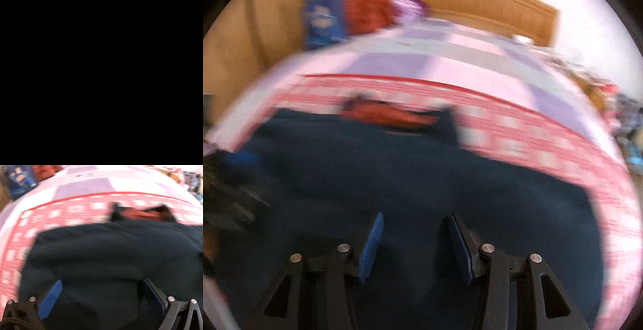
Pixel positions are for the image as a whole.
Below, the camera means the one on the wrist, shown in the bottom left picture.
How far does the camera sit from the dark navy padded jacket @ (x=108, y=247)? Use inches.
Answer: 3.8
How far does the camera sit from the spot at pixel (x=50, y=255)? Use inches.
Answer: 3.8
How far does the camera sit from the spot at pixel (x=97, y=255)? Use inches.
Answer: 3.7
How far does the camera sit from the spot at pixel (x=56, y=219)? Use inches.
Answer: 8.8
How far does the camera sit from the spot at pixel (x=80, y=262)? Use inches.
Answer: 3.7
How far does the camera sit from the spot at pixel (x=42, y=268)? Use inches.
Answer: 3.7
